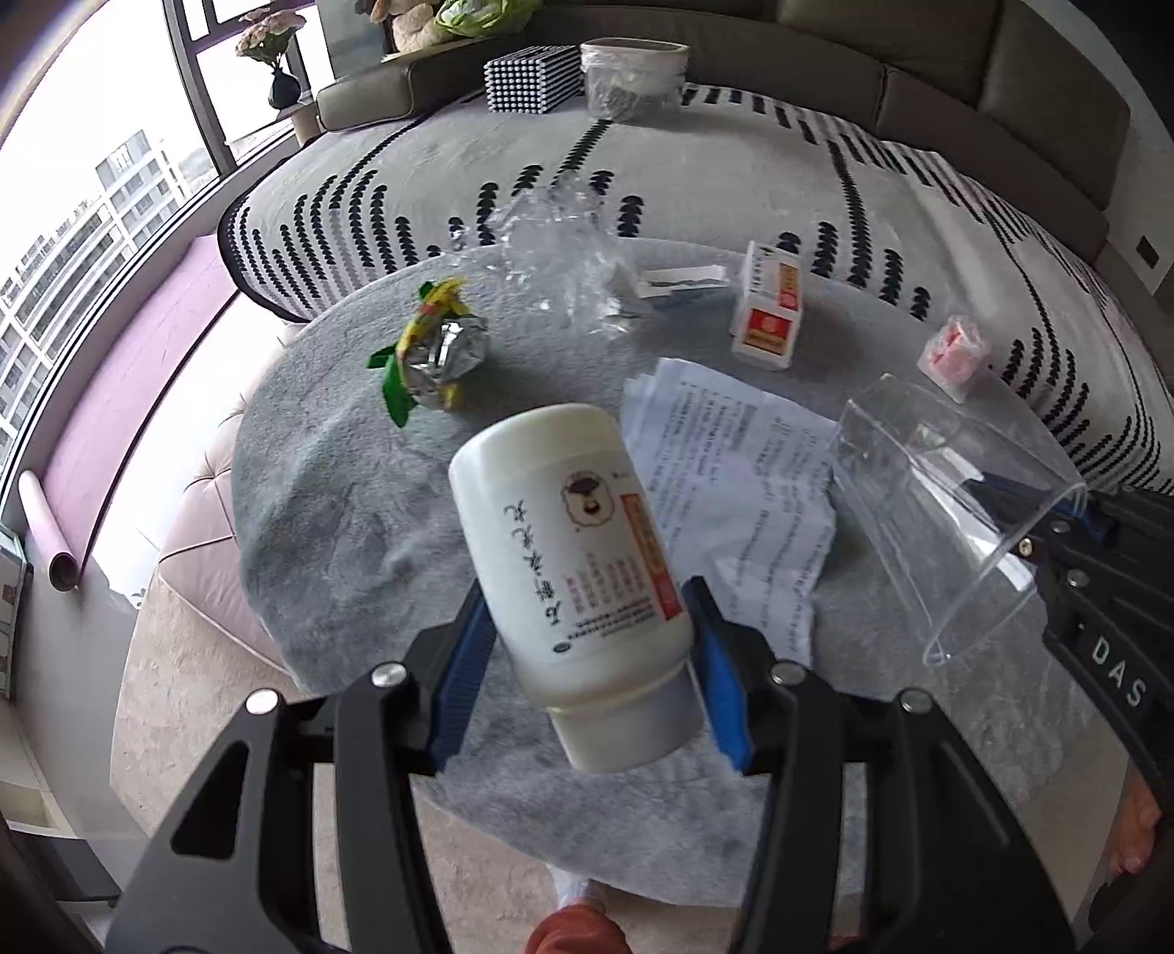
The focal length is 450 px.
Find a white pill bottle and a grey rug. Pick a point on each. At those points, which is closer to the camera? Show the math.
White pill bottle: pixel (585, 601), depth: about 8.7 cm
Grey rug: pixel (352, 544), depth: about 27.6 cm
Compare the depths: 8.7 < 27.6
Closer to the camera: white pill bottle
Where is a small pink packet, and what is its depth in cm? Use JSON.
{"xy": [955, 352], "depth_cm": 30.5}
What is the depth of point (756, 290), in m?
0.317
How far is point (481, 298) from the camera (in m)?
0.381
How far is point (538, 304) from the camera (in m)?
0.375
